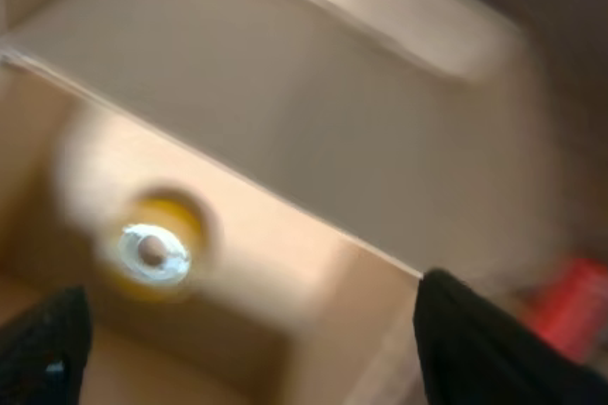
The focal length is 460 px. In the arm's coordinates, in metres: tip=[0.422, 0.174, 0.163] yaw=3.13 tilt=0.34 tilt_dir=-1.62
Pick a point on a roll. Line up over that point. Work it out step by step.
Roll: pixel (154, 247)
Going straight down, the gripper lands at: (238, 181)
Gap right in the image ≈ -0.050 m
Gap up in the image ≈ -0.040 m
Image right, in the arm's axes = (cos(yaw), sin(yaw)) = (cos(3.13), sin(3.13)) = (-1.000, 0.012)
Image up, in the arm's axes = (-sin(yaw), cos(yaw)) = (-0.012, -1.000)
Move = gap right × image right + gap up × image up = -0.050 × (-1.000, 0.012) + (-0.040) × (-0.012, -1.000) = (0.050, 0.039) m
Goal = tip + move = (0.422, 0.174) + (0.050, 0.039) = (0.472, 0.213) m
Length of the move = √(0.050² + 0.039²) = 0.063 m
Lined up already (within 0.02 m)? 0.063 ≥ 0.02, so no
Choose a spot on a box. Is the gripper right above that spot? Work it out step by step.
Box: pixel (217, 81)
Going straight down, the gripper lands at: (238, 181)
Gap right in the image ≈ -0.009 m
Gap up in the image ≈ 0.054 m
Image right, in the arm's axes = (cos(yaw), sin(yaw)) = (cos(3.13), sin(3.13)) = (-1.000, 0.012)
Image up, in the arm's axes = (-sin(yaw), cos(yaw)) = (-0.012, -1.000)
Move = gap right × image right + gap up × image up = -0.009 × (-1.000, 0.012) + 0.054 × (-0.012, -1.000) = (0.008, -0.054) m
Goal = tip + move = (0.422, 0.174) + (0.008, -0.054) = (0.430, 0.120) m
Length of the move = √(0.008² + (-0.054)²) = 0.055 m
Lined up (within 0.02 m)? 0.055 ≥ 0.02, so no
